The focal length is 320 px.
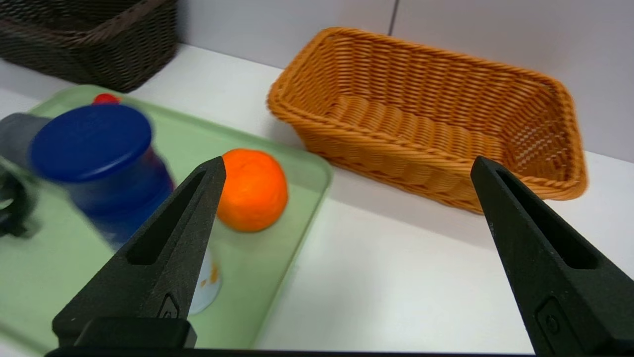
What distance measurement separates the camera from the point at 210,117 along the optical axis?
0.42 metres

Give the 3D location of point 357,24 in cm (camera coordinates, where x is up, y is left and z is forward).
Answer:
(20.1, -4.9, 41.1)

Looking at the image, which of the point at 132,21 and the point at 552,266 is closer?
the point at 552,266

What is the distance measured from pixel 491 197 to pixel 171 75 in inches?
19.42

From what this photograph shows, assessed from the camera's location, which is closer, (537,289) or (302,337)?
(537,289)

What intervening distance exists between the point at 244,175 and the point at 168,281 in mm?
195

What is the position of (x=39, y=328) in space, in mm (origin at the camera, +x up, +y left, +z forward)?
(-115, 218, 248)

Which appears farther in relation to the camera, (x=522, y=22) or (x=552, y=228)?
(x=522, y=22)

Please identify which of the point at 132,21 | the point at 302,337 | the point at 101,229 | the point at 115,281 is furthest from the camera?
the point at 132,21

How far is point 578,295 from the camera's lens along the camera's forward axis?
0.07 meters

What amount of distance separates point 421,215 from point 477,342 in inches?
4.89

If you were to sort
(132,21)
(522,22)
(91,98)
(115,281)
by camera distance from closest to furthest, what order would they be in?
(115,281)
(522,22)
(132,21)
(91,98)

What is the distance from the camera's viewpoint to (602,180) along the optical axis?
0.39 meters

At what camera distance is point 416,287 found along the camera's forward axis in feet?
0.94

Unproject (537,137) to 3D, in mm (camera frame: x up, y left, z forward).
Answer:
(46, -236, 344)

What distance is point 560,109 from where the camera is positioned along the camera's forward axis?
1.087ft

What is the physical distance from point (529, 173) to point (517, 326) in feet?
0.49

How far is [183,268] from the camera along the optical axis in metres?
0.08

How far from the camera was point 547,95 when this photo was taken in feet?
1.17

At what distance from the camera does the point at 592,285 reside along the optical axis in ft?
0.22

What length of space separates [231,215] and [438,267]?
7.69 inches

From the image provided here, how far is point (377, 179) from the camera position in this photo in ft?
1.18

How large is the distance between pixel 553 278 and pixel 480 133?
38.0cm
